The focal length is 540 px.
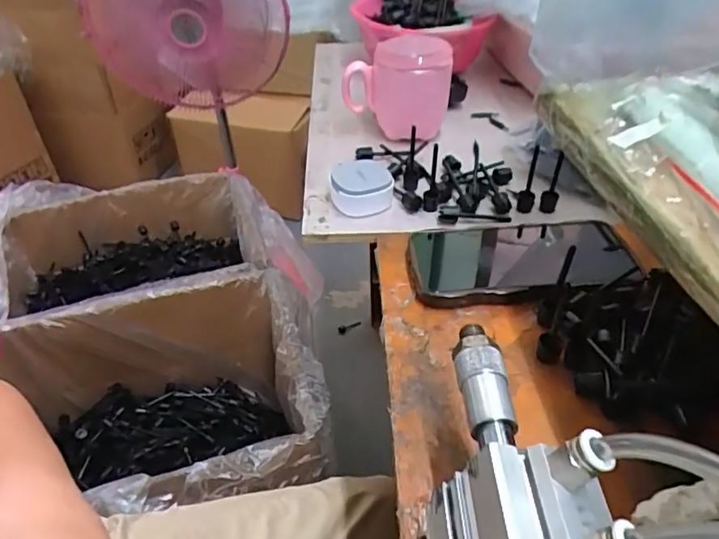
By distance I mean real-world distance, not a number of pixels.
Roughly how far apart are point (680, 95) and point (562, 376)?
174 millimetres

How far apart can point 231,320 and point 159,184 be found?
37.1 centimetres

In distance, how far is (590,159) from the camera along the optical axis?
0.949 feet

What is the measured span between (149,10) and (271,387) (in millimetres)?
690

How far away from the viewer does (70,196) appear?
1.02 m

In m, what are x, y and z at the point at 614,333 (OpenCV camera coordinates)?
(0.164, 0.041, 0.348)

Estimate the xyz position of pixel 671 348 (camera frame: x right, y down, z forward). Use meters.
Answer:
(0.195, 0.049, 0.339)

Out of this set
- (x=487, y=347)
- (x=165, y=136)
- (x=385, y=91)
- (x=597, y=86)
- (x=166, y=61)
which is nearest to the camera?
(x=487, y=347)

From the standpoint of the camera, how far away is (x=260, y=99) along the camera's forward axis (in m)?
1.43

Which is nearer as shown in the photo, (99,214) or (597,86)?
(597,86)

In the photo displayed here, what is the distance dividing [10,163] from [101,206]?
0.78 m

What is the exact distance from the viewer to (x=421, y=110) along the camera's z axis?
0.58 meters

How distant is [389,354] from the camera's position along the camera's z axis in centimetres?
36.3

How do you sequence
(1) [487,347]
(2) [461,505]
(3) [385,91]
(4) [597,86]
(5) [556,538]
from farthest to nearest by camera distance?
(3) [385,91] → (4) [597,86] → (1) [487,347] → (2) [461,505] → (5) [556,538]

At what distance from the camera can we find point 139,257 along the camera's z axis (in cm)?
101.3

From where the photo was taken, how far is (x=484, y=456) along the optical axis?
203 millimetres

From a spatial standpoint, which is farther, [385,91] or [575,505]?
[385,91]

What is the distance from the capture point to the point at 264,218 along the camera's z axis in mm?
1096

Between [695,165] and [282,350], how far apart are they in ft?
1.81

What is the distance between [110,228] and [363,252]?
55.9 cm

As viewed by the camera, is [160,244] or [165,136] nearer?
[160,244]

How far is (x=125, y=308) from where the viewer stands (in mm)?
778

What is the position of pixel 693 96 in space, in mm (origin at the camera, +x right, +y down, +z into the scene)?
(183, -95, 298)
